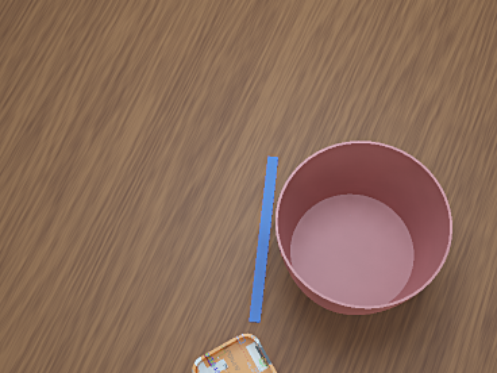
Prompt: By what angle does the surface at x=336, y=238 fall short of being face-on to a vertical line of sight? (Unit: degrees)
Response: 0

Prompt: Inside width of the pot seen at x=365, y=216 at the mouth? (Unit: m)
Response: 0.14

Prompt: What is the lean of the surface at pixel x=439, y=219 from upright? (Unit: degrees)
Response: 5

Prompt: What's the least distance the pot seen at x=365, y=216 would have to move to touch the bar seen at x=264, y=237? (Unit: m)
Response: 0.02

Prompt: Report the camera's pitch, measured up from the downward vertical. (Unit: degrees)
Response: 22

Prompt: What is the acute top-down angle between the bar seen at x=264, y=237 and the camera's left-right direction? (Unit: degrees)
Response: 83

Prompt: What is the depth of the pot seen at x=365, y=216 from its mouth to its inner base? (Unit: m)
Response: 0.09

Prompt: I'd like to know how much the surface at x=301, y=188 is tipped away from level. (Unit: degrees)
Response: 82

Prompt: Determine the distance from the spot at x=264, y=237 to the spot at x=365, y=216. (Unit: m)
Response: 0.10

